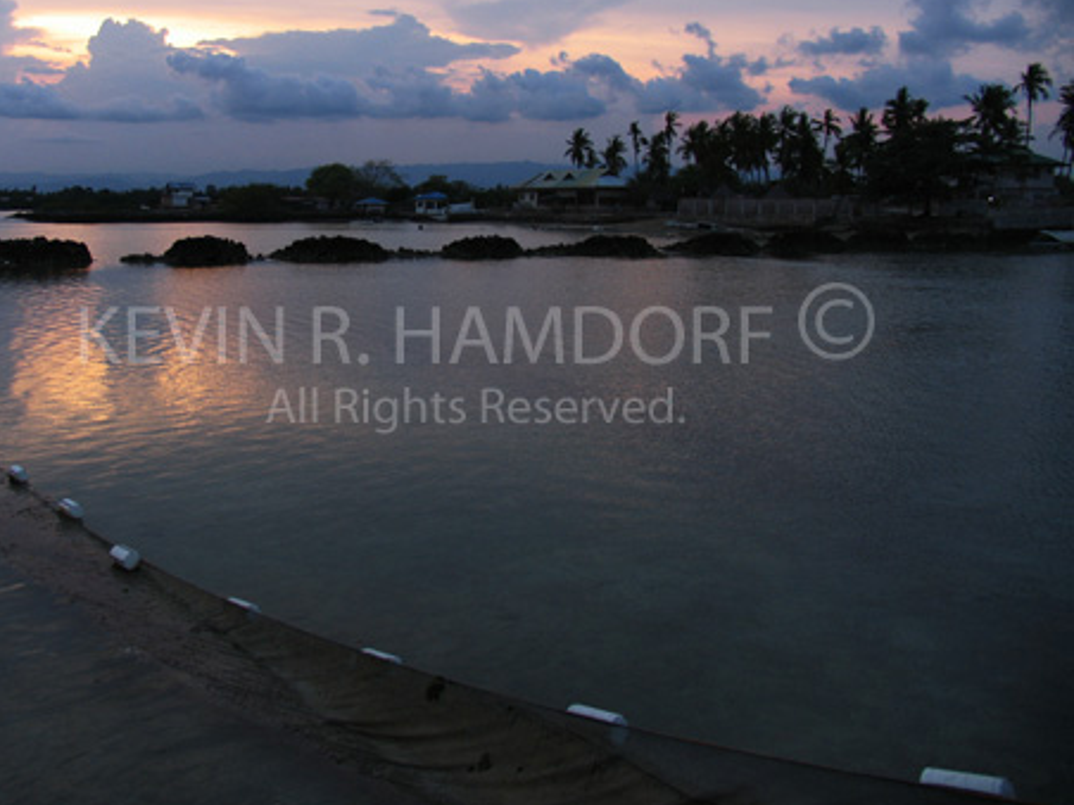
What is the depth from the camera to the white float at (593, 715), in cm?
463.7
